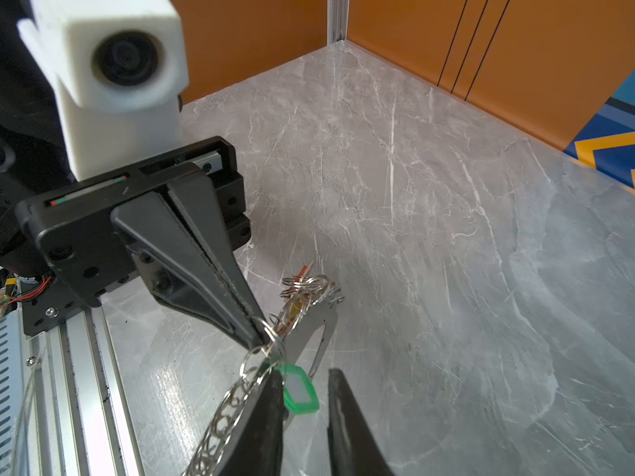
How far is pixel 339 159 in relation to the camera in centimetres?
47.1

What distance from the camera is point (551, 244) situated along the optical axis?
1.238ft

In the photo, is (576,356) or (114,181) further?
(576,356)

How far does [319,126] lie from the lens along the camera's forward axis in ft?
1.71

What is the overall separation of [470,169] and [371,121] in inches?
7.75

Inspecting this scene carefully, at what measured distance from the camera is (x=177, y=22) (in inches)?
3.34

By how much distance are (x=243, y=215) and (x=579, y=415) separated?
36.4 cm

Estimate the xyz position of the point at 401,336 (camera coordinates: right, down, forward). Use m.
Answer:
(0.095, 0.105, 0.315)

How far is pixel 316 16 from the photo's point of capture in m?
0.70

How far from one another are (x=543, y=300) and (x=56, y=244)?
0.45 m

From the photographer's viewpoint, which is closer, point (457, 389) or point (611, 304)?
point (457, 389)

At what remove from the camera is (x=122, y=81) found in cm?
8.8

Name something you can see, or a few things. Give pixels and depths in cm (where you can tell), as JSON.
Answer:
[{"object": "flat strap", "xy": [300, 337], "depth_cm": 13.7}, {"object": "green tag", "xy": [300, 390]}]

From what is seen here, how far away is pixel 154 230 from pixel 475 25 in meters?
0.66

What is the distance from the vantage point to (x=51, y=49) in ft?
0.25

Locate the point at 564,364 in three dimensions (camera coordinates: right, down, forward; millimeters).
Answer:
(261, 125, 300)

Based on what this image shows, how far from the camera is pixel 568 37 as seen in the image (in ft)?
1.39

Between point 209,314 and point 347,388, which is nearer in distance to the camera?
point 347,388
